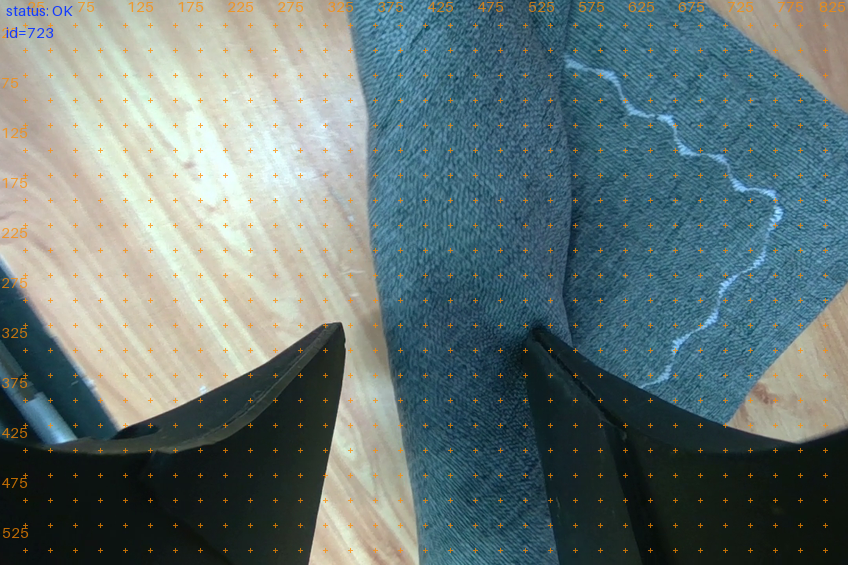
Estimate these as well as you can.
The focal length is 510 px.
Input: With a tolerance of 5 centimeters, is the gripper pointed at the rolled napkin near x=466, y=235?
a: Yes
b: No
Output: a
